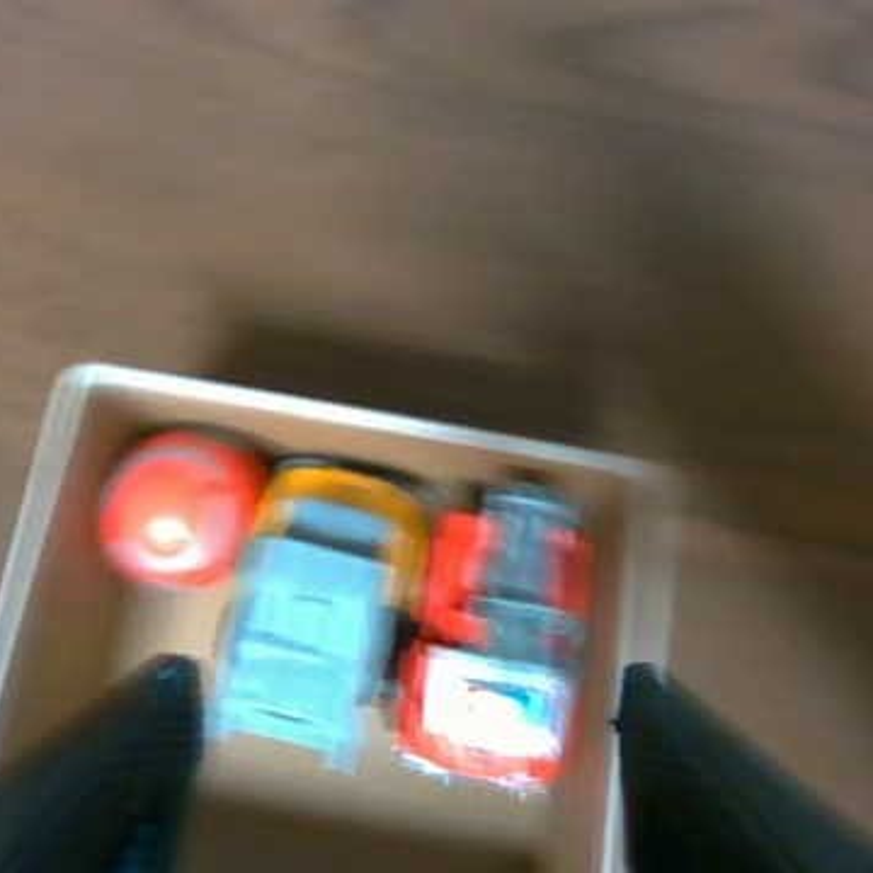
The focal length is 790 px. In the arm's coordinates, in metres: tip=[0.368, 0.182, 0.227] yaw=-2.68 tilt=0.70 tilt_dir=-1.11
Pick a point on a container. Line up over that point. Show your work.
Container: pixel (289, 813)
Going straight down, the gripper lands at: (404, 675)
Offset right in the image ≈ -0.046 m
Offset up in the image ≈ -0.054 m
Image right, in the arm's axes = (cos(yaw), sin(yaw)) = (cos(-2.68), sin(-2.68)) = (-0.895, -0.445)
Image up, in the arm's axes = (-sin(yaw), cos(yaw)) = (0.445, -0.895)
Move = offset right × image right + offset up × image up = -0.046 × (-0.895, -0.445) + (-0.054) × (0.445, -0.895) = (0.017, 0.069) m
Target = tip + move = (0.368, 0.182) + (0.017, 0.069) = (0.385, 0.251) m
Distance to move = √(0.017² + 0.069²) = 0.071 m
Already lined up (within 0.02 m)? 0.071 ≥ 0.02, so no
